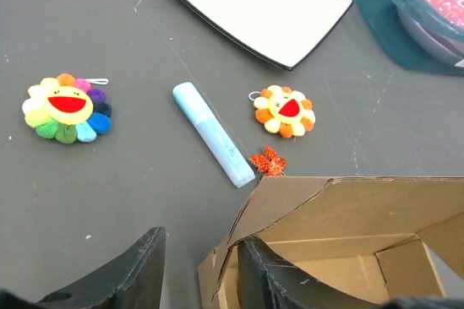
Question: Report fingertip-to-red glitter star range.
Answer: approximately 19 cm

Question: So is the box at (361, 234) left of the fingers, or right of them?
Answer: right

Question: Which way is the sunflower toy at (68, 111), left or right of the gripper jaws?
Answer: left

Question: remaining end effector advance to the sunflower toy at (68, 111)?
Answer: approximately 14 cm

